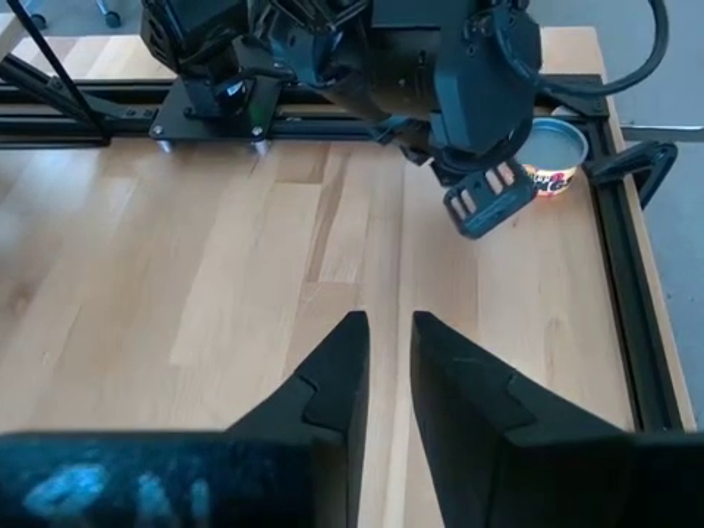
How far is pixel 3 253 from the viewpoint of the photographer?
44.5 cm

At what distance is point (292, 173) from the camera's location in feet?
1.53

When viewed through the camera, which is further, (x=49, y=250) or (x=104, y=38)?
(x=104, y=38)

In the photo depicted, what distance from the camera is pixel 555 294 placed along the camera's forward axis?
36.6cm

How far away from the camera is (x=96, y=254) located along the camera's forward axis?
433 millimetres

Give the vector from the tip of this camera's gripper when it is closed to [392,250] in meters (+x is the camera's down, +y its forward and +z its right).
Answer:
(-0.029, 0.295, 0.025)

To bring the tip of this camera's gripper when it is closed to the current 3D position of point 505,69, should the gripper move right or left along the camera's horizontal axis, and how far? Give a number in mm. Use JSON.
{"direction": "right", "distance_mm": 62}

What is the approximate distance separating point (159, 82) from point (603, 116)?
1.539 feet

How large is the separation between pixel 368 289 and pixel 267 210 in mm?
129

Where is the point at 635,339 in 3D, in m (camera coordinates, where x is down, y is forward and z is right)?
(0.052, 0.331, 0.197)

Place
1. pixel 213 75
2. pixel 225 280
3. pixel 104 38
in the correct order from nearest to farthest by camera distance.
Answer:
pixel 225 280
pixel 213 75
pixel 104 38

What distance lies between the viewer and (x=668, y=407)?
0.30 metres

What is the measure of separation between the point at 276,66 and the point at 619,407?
0.45 metres

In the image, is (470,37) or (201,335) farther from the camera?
(201,335)

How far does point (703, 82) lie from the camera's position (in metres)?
1.72

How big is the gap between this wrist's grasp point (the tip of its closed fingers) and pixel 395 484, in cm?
23.1

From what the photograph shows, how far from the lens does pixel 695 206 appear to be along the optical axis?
4.634 feet

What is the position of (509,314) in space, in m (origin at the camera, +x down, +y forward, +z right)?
(0.038, 0.361, 0.119)

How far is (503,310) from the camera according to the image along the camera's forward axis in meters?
0.36

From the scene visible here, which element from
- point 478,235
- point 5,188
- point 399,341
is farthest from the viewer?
point 5,188

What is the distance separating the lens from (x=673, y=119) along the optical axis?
1623 mm

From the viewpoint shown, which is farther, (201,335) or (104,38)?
(104,38)

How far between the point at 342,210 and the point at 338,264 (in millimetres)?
59

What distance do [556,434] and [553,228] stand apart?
0.37 metres

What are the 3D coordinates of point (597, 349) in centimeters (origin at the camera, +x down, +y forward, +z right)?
(6.1, 33.9, 17.5)

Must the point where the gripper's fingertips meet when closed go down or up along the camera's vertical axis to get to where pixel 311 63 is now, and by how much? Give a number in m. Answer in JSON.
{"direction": "up", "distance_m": 0.130}

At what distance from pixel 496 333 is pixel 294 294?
0.528ft
